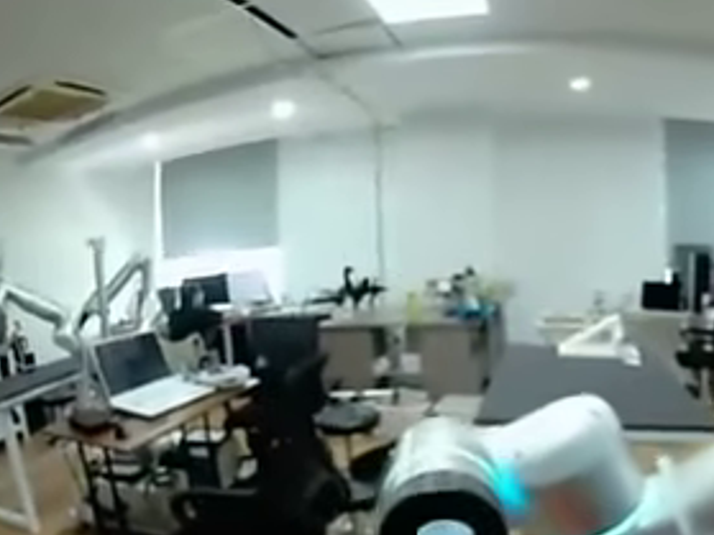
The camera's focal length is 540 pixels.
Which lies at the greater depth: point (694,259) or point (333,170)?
Point (333,170).
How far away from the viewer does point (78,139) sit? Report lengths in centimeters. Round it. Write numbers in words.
Four hundred twenty centimetres.
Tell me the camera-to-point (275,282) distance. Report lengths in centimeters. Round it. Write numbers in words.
Five hundred sixty-five centimetres.
